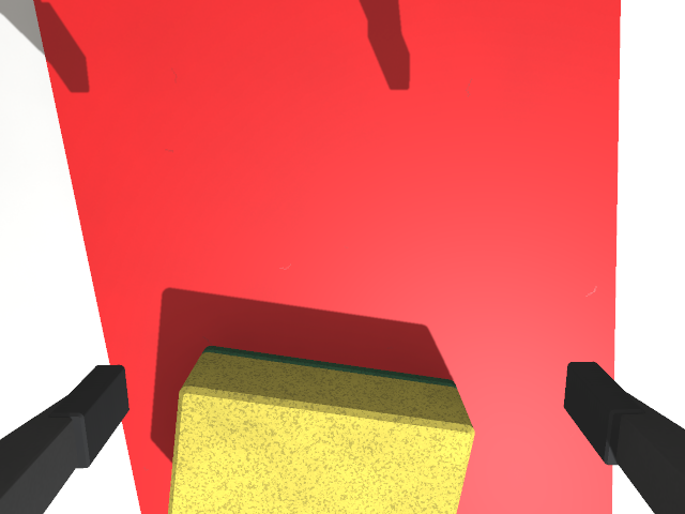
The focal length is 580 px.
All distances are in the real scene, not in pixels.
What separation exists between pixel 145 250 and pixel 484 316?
0.468 ft

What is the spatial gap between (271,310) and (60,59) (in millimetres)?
126

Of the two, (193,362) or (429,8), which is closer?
(429,8)

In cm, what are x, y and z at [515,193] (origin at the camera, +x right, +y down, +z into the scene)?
(6.9, -2.5, 23.0)

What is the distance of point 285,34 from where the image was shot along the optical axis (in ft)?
0.708

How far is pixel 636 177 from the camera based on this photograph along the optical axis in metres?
0.230

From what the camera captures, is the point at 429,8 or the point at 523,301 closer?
the point at 429,8

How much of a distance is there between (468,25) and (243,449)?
6.98 inches

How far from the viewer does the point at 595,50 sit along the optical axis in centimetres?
21.7

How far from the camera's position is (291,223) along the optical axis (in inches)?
9.18

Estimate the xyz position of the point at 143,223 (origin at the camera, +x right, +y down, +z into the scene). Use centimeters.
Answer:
(-8.0, -1.4, 23.3)

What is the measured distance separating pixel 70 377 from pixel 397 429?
145mm

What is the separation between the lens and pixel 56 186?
9.12 inches

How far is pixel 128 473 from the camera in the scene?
0.263m

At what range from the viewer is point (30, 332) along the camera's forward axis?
247 millimetres

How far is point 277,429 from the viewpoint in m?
0.211

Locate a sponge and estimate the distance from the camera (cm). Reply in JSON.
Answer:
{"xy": [316, 438], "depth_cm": 21.1}
